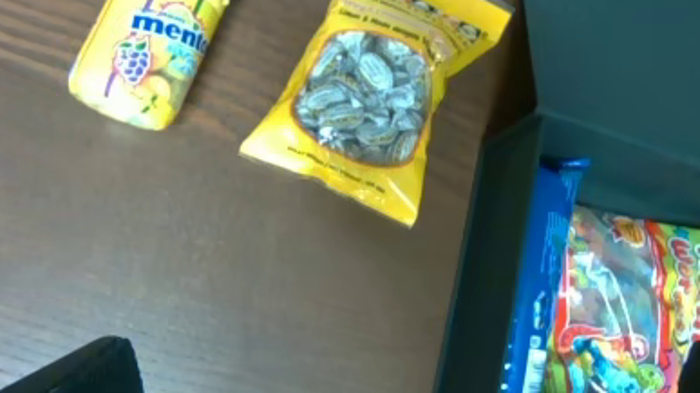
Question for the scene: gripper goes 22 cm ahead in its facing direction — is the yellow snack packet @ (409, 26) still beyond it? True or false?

true

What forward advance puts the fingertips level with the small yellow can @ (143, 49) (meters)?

0.223 m

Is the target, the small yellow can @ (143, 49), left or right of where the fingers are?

left

